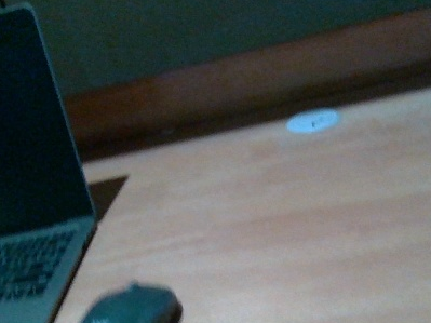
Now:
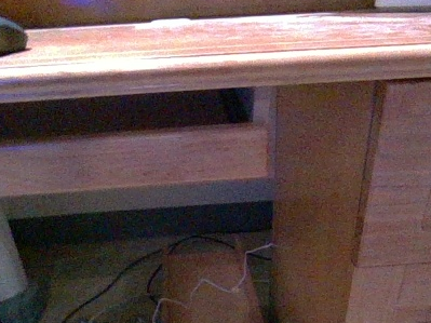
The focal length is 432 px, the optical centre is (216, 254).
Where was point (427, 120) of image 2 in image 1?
out of view
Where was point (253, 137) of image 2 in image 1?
out of view
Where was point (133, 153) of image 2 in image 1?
out of view
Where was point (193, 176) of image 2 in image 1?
out of view
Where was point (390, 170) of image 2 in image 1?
out of view
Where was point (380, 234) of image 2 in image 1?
out of view
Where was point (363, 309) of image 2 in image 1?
out of view
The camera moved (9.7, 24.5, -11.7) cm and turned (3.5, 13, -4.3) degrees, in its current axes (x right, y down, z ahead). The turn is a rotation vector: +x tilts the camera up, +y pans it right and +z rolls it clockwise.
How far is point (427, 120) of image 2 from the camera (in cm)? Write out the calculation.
Match in image 1: out of view, so can't triangulate
Estimated depth ≈ 37.6 cm
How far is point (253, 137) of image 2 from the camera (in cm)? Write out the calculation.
Match in image 1: out of view, so can't triangulate
Estimated depth ≈ 36.3 cm
